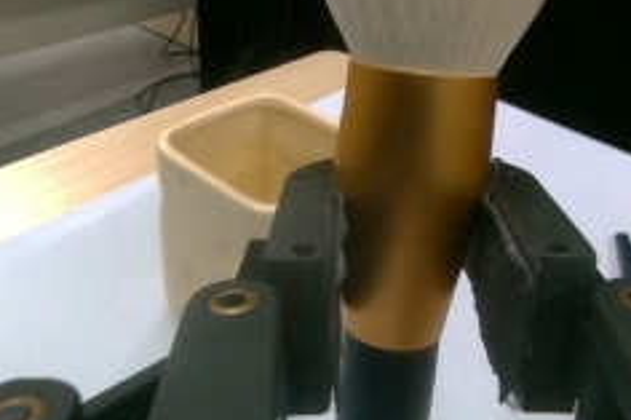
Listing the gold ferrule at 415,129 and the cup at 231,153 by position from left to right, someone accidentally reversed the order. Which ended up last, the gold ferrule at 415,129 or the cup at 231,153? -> the cup
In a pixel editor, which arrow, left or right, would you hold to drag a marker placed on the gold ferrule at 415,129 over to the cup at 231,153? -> left
